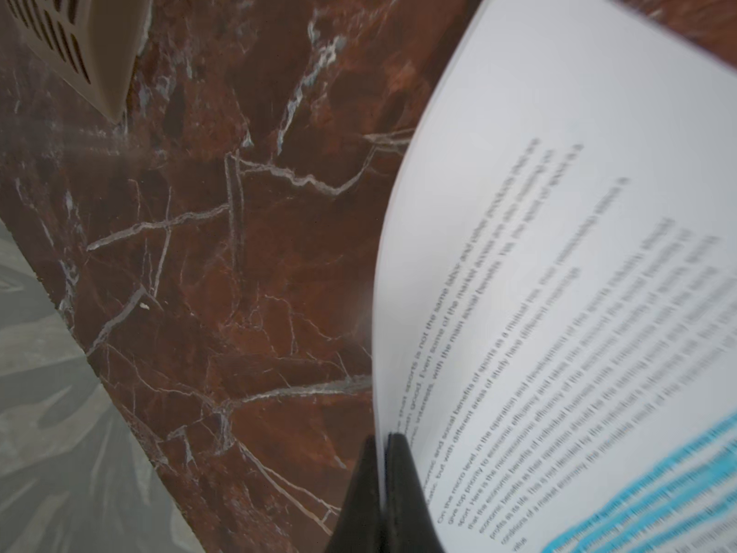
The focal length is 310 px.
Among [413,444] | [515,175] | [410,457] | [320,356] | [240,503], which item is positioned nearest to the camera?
[410,457]

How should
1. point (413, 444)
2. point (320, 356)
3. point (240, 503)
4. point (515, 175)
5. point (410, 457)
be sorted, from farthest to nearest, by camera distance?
point (240, 503) → point (320, 356) → point (413, 444) → point (515, 175) → point (410, 457)

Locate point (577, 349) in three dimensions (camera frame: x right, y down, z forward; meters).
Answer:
(0.080, 0.026, 0.114)

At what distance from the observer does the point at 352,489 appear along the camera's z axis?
0.240 feet

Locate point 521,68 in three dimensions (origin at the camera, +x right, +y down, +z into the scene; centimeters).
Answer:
(5.3, -6.8, 10.4)

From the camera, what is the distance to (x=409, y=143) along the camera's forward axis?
127 mm

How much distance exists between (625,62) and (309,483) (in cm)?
23.8

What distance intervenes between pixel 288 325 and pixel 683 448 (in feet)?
0.57

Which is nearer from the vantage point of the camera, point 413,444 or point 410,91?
point 410,91

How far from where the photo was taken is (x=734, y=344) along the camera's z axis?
0.10 m

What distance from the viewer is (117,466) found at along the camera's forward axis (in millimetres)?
302

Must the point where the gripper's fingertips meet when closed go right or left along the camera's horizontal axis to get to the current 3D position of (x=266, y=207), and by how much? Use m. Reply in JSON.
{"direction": "left", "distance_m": 0.058}

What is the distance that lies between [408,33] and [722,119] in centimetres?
10.6

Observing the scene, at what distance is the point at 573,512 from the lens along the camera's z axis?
0.413 feet

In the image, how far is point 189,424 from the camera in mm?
230

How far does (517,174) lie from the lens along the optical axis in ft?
0.36

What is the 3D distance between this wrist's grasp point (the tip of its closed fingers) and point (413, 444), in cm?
5.8

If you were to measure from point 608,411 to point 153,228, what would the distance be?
0.25 metres

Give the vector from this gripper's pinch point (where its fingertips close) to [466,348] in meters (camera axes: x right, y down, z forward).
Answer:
(0.038, -0.020, 0.039)

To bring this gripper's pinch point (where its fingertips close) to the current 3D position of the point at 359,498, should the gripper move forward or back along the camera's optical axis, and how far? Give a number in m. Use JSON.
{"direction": "back", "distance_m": 0.026}

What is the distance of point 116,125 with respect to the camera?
197 millimetres

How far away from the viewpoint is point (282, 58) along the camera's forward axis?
14.3 cm

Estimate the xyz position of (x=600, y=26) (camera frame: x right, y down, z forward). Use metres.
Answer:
(0.074, -0.074, 0.094)

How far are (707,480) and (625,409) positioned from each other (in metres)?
0.04

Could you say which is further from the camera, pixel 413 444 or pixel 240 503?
pixel 240 503

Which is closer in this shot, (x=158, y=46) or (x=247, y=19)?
(x=247, y=19)

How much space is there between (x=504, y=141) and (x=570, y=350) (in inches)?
3.07
